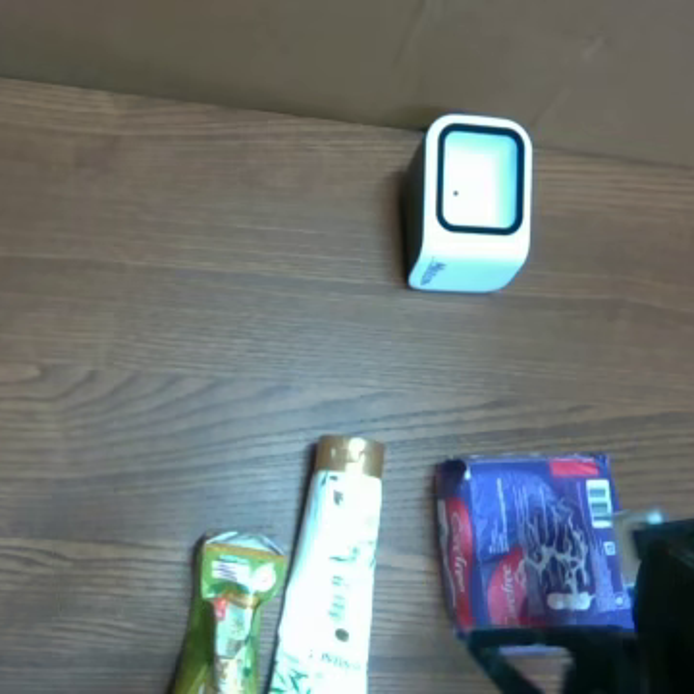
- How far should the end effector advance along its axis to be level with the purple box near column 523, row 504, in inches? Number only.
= 10.6
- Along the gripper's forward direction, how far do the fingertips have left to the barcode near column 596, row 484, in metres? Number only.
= 0.281
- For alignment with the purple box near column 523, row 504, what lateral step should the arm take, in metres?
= 0.151 right
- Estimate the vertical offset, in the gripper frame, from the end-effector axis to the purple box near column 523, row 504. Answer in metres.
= 0.213 down
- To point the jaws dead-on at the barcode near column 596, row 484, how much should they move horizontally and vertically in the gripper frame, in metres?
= 0.205 right and 0.206 down
